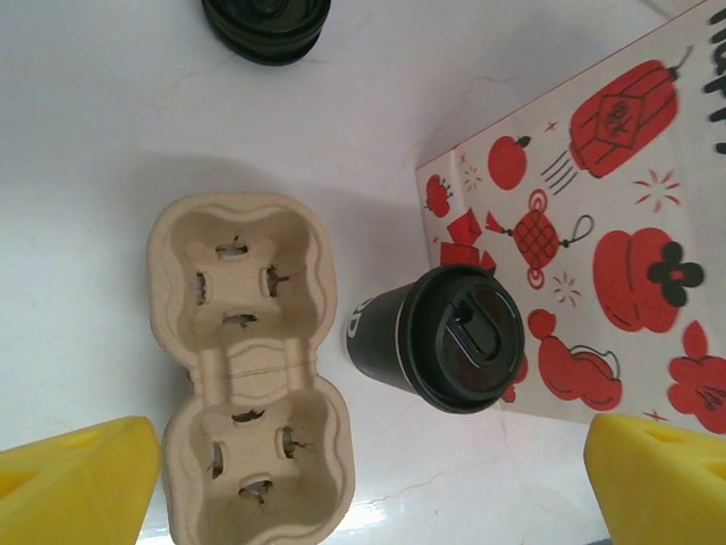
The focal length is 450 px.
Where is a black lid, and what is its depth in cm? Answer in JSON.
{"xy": [266, 31], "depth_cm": 30.3}
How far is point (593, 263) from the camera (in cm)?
25.4
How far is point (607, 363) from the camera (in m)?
0.256
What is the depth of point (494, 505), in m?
0.398
